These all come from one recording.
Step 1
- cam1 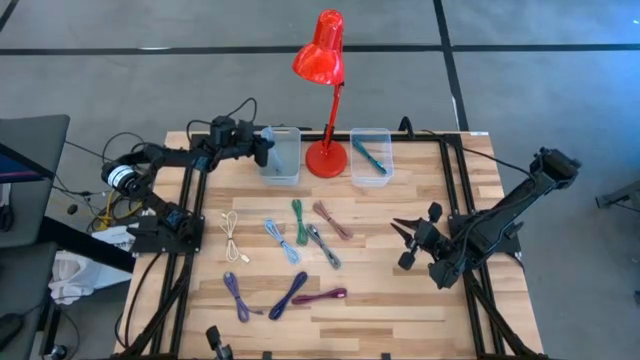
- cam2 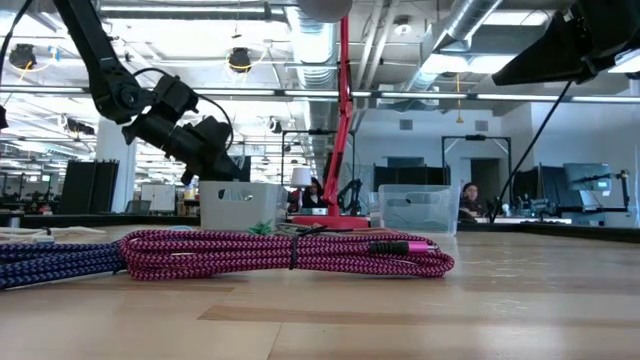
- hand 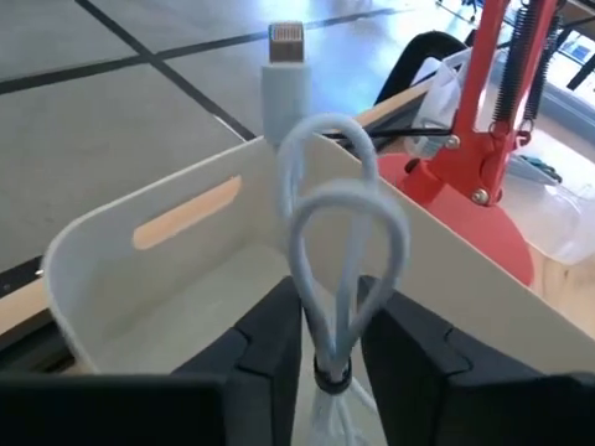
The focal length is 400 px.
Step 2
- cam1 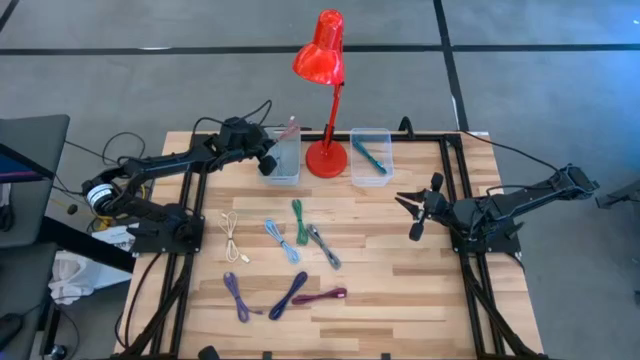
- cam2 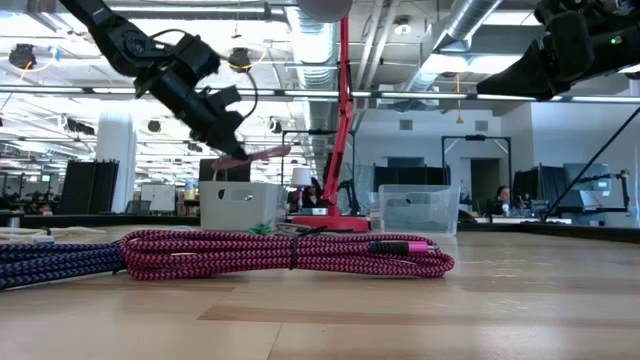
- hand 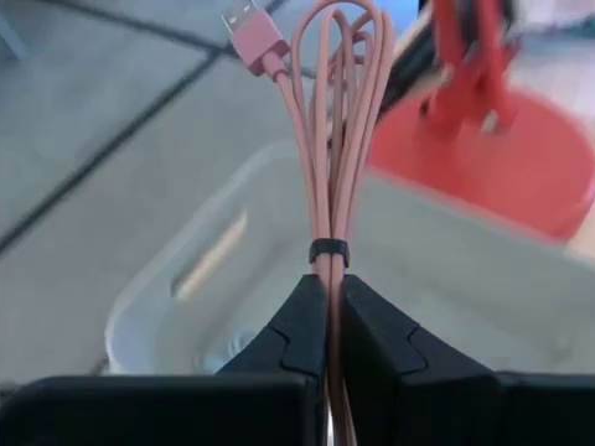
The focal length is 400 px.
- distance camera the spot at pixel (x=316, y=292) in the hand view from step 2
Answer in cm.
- 9.3 cm.
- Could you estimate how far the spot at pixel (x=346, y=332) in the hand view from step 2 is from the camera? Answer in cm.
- 8.7 cm.
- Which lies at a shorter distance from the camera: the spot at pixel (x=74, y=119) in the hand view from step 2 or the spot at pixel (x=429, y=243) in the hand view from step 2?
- The spot at pixel (x=429, y=243) in the hand view from step 2.
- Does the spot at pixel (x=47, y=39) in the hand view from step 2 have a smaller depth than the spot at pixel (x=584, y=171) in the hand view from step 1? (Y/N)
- N.
